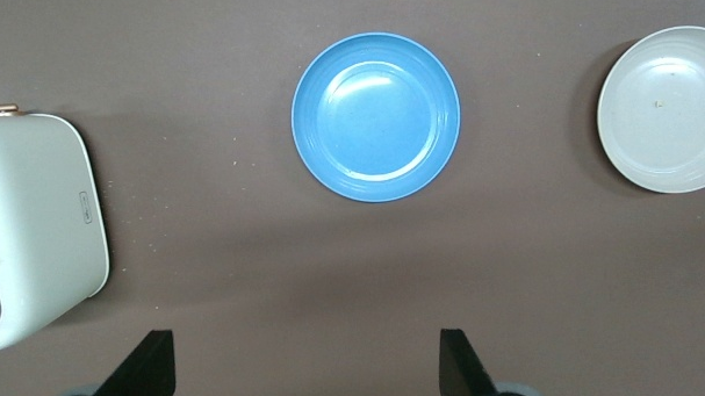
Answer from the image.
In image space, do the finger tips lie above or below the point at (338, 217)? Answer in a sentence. The finger tips appear below the point at (338, 217) in the image.
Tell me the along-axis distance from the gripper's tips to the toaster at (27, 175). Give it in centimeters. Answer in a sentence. Measured along the approach axis, the fingertips are short of the toaster at (27, 175) by 27.1 centimeters.
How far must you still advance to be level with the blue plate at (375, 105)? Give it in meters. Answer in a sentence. The blue plate at (375, 105) lies ahead of the gripper tips, along the gripper axis, by 0.390 meters.
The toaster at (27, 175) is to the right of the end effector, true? no
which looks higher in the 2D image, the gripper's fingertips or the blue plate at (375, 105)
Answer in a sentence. The blue plate at (375, 105) is higher in the 2D image.
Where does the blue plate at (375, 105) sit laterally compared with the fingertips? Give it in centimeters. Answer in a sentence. Centering the tool tip on the blue plate at (375, 105) calls for a sideways translation of 5.6 centimeters right.
